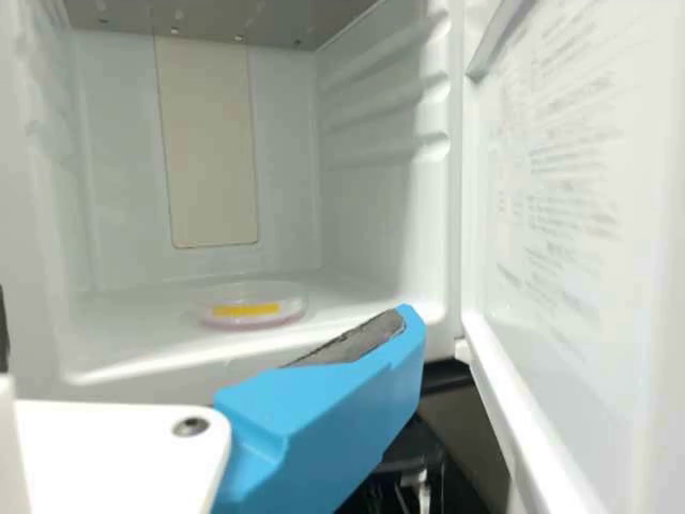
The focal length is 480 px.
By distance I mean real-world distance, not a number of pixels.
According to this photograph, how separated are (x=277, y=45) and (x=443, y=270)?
1.142ft

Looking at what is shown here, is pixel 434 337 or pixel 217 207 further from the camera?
pixel 217 207

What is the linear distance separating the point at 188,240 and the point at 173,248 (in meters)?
0.02

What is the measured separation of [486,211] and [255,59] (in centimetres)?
35.5

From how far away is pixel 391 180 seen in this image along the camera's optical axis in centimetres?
45.4

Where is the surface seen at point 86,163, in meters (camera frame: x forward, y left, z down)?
(0.518, 0.273, -0.099)

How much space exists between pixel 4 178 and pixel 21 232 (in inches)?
1.18

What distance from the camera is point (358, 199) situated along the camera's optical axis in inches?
20.60

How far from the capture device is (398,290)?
1.498 feet

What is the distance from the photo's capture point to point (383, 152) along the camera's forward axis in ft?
1.51

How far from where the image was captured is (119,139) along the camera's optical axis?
1.742 feet

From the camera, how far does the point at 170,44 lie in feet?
1.76

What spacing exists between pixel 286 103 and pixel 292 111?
1.2 centimetres

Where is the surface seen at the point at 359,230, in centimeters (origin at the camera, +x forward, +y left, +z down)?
(52.7, -1.8, -2.8)

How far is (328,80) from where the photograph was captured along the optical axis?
0.56 metres

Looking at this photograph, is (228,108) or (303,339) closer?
(303,339)

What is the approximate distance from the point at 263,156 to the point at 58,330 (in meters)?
0.35

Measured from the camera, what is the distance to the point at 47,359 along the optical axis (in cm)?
27.6

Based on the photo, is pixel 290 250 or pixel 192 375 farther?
pixel 290 250

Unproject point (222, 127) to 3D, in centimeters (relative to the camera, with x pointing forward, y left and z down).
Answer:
(56.3, 14.0, -14.9)

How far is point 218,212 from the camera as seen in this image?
57.6 cm
